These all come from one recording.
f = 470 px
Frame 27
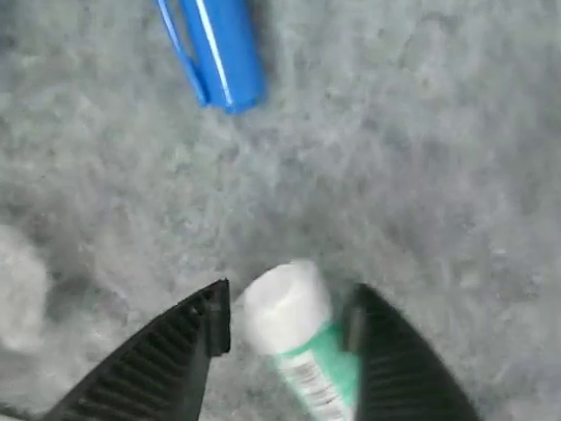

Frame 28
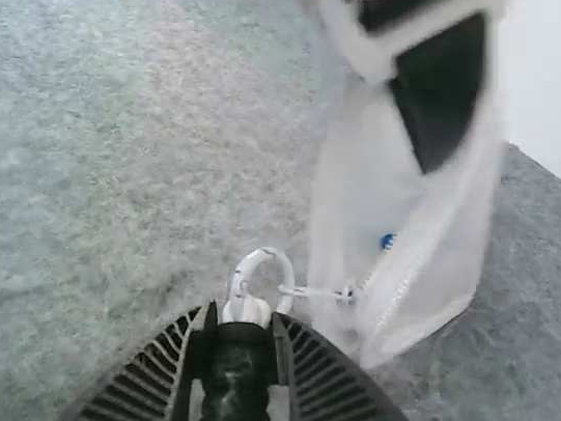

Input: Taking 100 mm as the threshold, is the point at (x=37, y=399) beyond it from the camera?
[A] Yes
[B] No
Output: A
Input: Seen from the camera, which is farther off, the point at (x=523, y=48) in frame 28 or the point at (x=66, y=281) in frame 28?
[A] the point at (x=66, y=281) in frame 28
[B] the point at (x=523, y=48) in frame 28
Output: B
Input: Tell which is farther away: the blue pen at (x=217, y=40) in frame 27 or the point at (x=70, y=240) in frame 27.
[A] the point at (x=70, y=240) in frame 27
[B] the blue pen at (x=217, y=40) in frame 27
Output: A
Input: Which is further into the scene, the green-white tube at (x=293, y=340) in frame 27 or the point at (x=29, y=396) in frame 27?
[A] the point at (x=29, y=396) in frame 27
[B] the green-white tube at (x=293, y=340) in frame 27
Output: A
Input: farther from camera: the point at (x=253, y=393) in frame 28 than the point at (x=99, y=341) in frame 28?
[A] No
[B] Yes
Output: A
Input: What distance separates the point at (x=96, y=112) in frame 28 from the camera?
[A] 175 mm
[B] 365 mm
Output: B
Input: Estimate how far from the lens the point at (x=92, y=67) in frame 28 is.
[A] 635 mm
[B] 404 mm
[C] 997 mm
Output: B
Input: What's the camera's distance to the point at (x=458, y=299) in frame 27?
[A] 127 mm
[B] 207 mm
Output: A
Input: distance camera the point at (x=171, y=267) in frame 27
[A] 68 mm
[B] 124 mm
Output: B
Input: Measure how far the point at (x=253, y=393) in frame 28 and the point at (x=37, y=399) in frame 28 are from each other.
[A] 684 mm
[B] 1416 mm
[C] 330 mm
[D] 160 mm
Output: D
